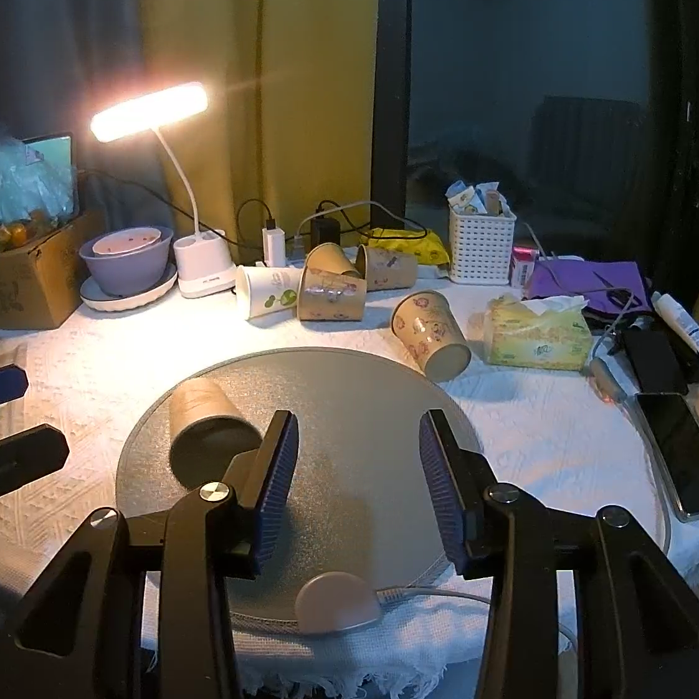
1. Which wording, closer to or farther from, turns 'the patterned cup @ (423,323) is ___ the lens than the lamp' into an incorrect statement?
Farther from
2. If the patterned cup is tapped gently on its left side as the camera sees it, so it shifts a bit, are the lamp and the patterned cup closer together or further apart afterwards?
Further apart
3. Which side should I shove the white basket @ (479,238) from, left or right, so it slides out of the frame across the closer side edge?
Left
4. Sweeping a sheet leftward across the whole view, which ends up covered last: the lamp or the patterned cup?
The lamp
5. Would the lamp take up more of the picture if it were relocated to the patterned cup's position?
Yes
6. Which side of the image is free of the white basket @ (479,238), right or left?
Left
